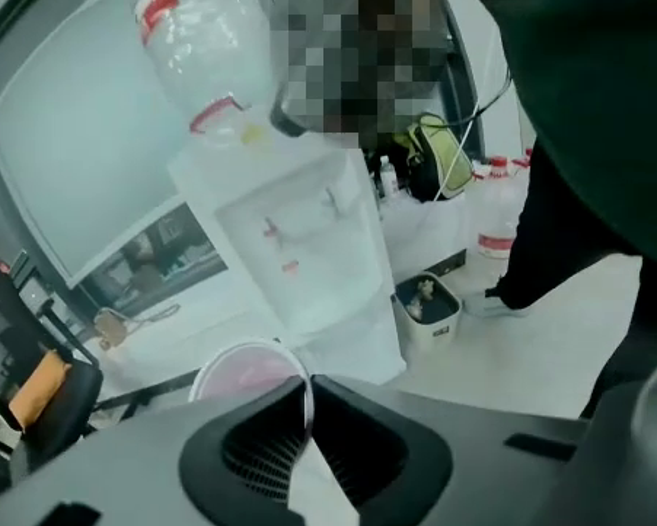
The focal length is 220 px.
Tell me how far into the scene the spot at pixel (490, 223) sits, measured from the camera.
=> 82.2 centimetres.
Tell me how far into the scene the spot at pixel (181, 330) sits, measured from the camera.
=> 80.5 centimetres.
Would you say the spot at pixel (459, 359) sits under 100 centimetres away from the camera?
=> Yes.
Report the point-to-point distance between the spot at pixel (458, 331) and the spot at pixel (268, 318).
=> 68.8 centimetres.
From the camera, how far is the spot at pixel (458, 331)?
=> 74.4 centimetres.
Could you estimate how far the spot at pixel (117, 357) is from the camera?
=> 73.8 centimetres.
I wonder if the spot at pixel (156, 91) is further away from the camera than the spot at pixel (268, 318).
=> Yes.
